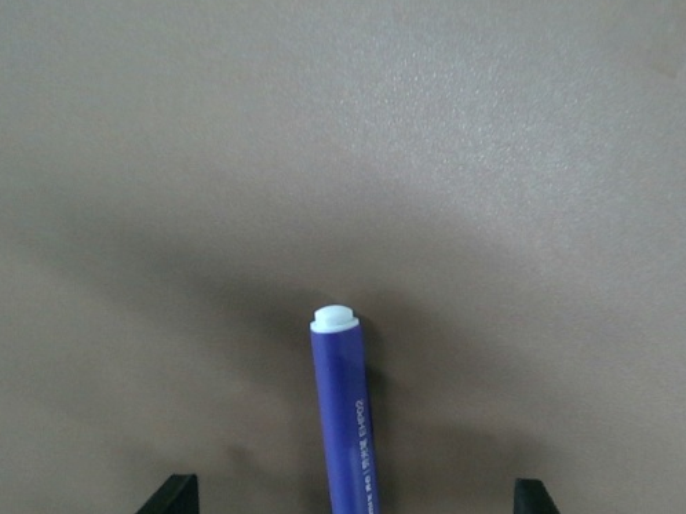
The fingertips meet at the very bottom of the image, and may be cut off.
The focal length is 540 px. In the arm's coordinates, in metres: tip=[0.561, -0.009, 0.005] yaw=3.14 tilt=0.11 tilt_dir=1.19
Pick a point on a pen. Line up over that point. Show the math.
Pen: at (336, 331)
Going straight down, the gripper lands at: (358, 484)
Offset right in the picture ≈ -0.005 m
Offset up in the picture ≈ 0.050 m
Picture right, in the arm's axes = (cos(yaw), sin(yaw)) = (cos(3.14), sin(3.14)) = (-1.000, 0.002)
Picture up, in the arm's axes = (-sin(yaw), cos(yaw)) = (-0.002, -1.000)
Move = offset right × picture right + offset up × picture up = -0.005 × (-1.000, 0.002) + 0.050 × (-0.002, -1.000) = (0.005, -0.050) m
Target = tip + move = (0.561, -0.009) + (0.005, -0.050) = (0.566, -0.059) m
Distance to move = √(0.005² + (-0.050)²) = 0.050 m
Lined up to begin with (within 0.02 m)? 0.050 ≥ 0.02, so no
